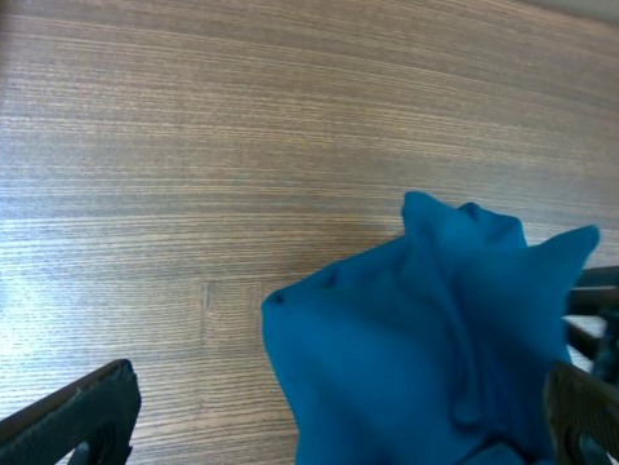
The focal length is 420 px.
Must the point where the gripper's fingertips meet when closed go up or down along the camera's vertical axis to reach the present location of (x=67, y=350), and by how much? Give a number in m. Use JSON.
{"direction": "down", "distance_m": 0.037}

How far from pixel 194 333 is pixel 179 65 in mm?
192

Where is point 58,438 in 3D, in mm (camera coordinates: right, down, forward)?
(-42, 35, 73)

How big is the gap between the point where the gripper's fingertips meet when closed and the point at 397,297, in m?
0.192

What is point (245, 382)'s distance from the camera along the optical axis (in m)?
0.280

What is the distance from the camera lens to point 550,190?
368mm

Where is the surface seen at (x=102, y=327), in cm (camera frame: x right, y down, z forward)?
(-12.7, 5.9, 26.8)

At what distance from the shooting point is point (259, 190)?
307mm

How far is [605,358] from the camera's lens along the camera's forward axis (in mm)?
160

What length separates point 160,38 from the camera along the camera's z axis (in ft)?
1.028

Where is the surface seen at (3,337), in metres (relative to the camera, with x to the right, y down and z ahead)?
(-0.178, 0.061, 0.256)

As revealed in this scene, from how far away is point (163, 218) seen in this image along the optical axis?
28.9 centimetres

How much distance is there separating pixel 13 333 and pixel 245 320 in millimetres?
134

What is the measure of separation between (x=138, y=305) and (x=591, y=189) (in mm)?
403

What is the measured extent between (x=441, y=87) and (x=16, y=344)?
1.190ft

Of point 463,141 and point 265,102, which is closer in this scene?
point 265,102

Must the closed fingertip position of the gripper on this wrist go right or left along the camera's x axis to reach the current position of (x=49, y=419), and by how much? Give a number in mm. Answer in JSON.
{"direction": "left", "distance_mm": 49}

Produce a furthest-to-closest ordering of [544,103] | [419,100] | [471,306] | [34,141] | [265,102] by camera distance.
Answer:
[544,103]
[419,100]
[265,102]
[34,141]
[471,306]

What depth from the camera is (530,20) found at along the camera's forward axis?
404mm

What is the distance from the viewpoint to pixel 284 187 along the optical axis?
0.312m

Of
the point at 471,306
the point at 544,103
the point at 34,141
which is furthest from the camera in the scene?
the point at 544,103

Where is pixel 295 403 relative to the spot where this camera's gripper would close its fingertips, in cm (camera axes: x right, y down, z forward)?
(-1.5, 7.6, 17.5)

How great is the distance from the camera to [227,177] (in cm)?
30.4

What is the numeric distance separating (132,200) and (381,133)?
19.3 centimetres

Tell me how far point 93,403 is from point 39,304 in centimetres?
21.8

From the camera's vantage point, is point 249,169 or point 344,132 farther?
point 344,132

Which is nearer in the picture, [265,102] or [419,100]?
[265,102]
